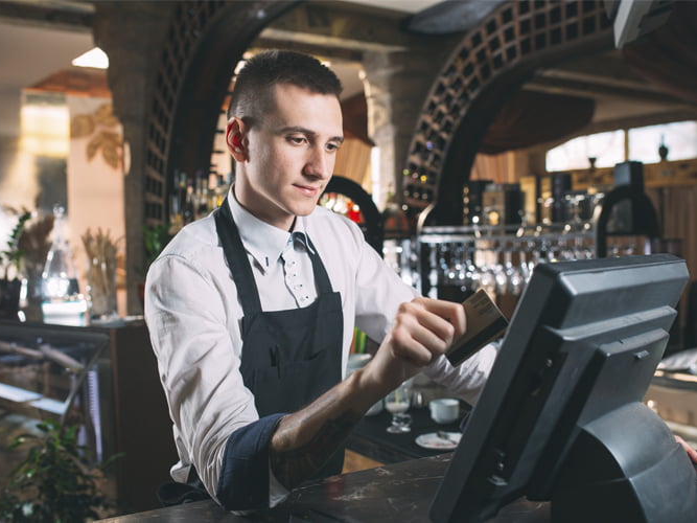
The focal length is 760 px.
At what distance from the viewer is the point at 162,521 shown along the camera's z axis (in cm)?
108

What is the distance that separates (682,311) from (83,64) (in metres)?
6.57

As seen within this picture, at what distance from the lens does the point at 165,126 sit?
5.90 meters

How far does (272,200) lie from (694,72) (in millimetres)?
3858

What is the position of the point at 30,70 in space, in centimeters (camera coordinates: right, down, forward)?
(-349, -210, 833)

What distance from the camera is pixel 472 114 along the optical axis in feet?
19.9

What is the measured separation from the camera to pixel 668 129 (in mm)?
10909

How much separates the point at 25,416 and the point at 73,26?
3.94m

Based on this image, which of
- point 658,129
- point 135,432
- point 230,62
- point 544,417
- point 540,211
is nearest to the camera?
point 544,417

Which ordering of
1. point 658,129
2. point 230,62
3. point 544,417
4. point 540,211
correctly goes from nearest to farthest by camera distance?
point 544,417 < point 540,211 < point 230,62 < point 658,129

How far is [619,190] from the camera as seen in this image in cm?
319

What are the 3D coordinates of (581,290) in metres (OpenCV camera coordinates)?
(0.21, 0.03, 0.70)

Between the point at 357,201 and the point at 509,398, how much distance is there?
2531mm

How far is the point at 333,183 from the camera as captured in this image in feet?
10.5

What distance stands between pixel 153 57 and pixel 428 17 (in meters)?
2.47

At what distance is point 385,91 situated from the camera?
736cm

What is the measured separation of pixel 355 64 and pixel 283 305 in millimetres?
6559

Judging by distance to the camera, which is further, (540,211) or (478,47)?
(478,47)

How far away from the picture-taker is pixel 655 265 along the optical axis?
2.78 ft

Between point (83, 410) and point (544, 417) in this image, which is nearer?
point (544, 417)

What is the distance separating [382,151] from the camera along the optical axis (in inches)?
282

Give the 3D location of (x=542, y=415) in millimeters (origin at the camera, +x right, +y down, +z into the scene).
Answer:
(192, 152, 754)

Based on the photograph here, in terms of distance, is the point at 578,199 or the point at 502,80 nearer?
the point at 578,199
